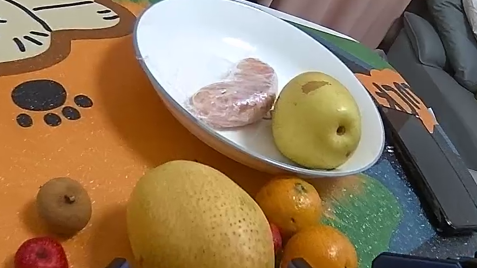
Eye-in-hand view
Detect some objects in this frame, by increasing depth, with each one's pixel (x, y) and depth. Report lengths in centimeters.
brown round fruit: [63, 204], 17.6 cm
orange fruit: [293, 205], 21.9 cm
green apple: [316, 120], 24.0 cm
sausage: [248, 92], 28.0 cm

